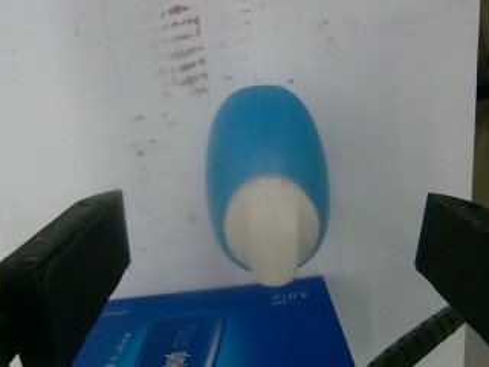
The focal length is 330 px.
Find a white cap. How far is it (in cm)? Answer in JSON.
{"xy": [271, 233], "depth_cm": 10.8}
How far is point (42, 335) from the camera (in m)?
0.062
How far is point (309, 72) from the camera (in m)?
0.281
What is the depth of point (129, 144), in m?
0.300
